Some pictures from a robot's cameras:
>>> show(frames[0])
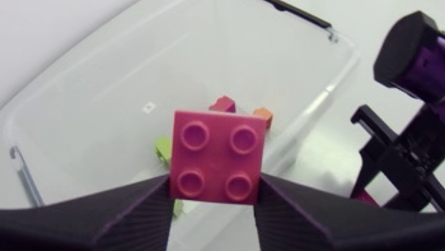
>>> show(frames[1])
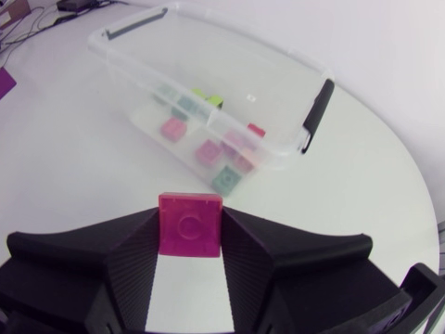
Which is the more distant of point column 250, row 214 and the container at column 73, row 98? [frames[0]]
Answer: point column 250, row 214
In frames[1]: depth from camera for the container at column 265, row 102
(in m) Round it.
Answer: 0.32
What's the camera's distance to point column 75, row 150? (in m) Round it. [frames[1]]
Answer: 0.30
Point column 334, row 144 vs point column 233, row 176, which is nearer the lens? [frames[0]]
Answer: point column 233, row 176
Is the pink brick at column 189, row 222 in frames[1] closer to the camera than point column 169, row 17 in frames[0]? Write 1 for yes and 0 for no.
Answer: 1
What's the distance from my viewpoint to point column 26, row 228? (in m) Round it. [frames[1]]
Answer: 0.22
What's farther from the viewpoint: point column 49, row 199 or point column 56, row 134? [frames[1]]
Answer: point column 56, row 134
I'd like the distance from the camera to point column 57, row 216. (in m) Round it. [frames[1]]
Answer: 0.25
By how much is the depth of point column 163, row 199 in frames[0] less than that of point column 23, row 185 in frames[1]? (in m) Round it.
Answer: 0.16
